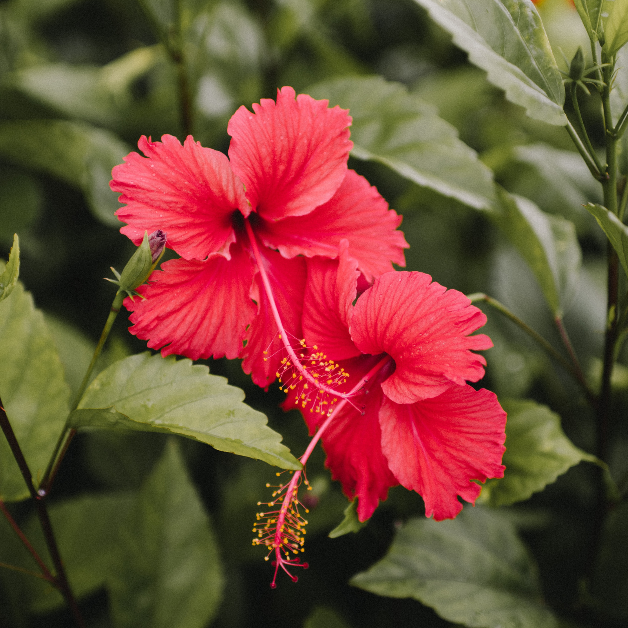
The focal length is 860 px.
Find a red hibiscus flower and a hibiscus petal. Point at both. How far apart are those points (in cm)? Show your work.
Red hibiscus flower: at (249, 230), depth: about 28.5 cm
Hibiscus petal: at (356, 439), depth: about 27.1 cm
Gap across the image: about 7.6 cm
Depth gap = 28.5 - 27.1 = 1.4 cm
Total distance = sqrt(gap across the image^2 + depth gap^2) = sqrt(7.6^2 + 1.4^2) = 7.7 cm
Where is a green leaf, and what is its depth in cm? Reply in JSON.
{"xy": [180, 408], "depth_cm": 25.2}
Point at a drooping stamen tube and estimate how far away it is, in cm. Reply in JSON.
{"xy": [291, 501], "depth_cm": 25.7}
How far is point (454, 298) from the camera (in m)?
0.25
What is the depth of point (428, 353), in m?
0.25
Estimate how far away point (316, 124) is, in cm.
27.1
